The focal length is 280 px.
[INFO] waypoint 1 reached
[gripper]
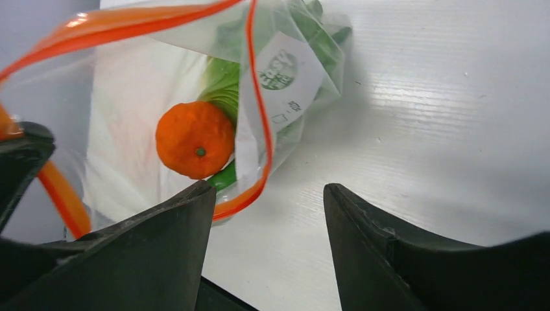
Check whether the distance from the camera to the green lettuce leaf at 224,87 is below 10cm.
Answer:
No.
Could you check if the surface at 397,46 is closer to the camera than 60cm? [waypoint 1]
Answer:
Yes.
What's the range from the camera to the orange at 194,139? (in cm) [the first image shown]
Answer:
Estimated at 24.0cm.
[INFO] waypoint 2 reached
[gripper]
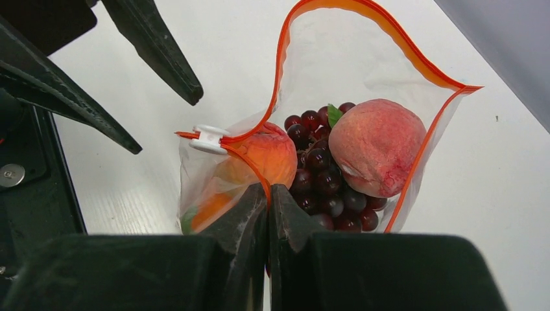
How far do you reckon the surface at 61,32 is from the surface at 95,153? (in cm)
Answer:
They're about 25.3cm apart.
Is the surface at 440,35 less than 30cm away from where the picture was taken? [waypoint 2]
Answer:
No.
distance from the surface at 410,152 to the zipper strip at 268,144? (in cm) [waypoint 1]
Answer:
16.4cm or so.
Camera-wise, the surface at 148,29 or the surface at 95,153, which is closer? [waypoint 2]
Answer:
The surface at 148,29.
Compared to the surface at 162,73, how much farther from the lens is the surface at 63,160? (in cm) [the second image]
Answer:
Around 21.1cm deeper.
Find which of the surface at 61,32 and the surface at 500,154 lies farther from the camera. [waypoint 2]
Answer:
It would be the surface at 500,154.
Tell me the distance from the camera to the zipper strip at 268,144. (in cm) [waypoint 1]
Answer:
About 17.8cm from the camera.
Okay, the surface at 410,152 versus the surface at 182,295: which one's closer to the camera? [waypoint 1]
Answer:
It's the surface at 182,295.
